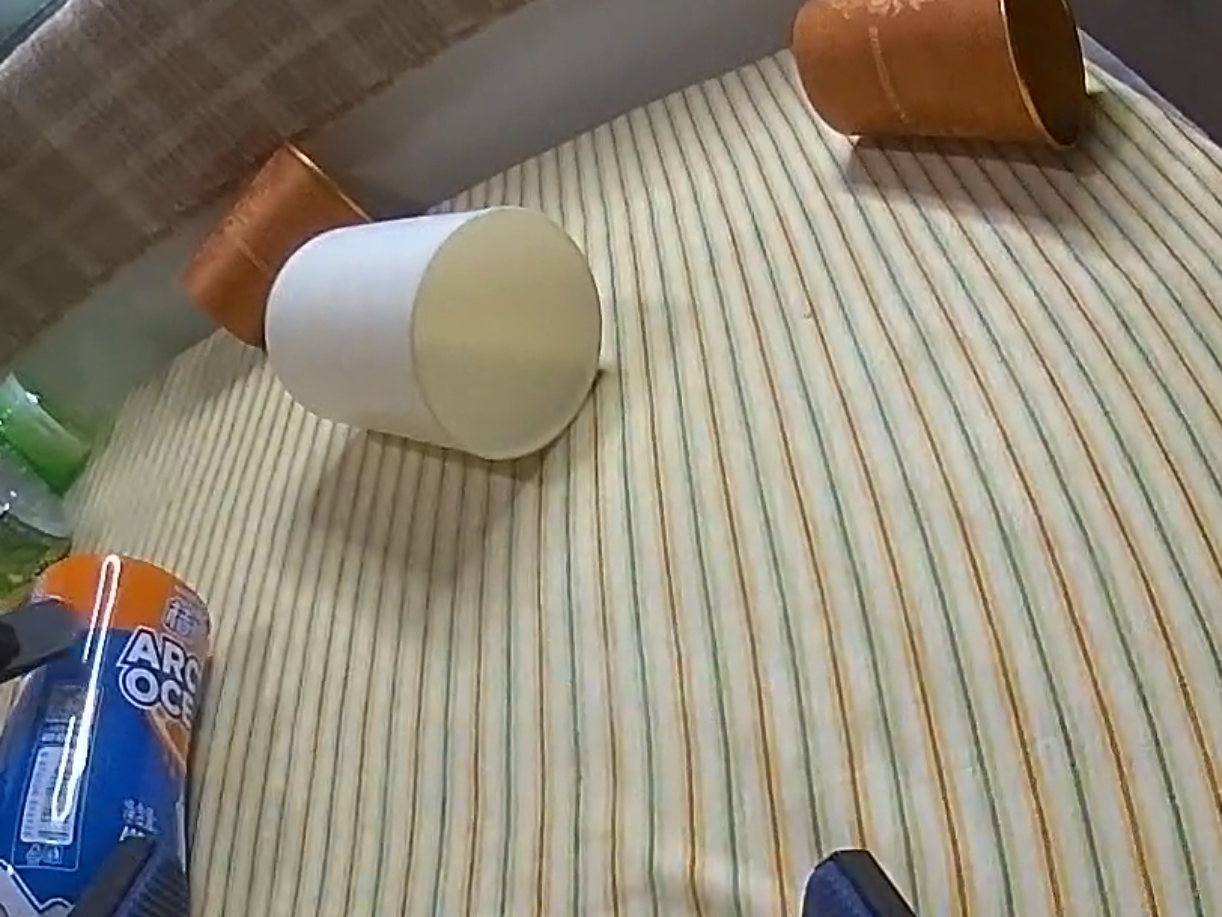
Input: width of the white cup less than 10 cm? Yes or no?
Output: Yes.
Input: Across the image, toward the white cup, which way does the striped cloth at (1009, 524) need to go? Left or right?
Output: Left.
Input: If the striped cloth at (1009, 524) were slid to the white cup, which way would it move in the image, down or up?
Output: Up.
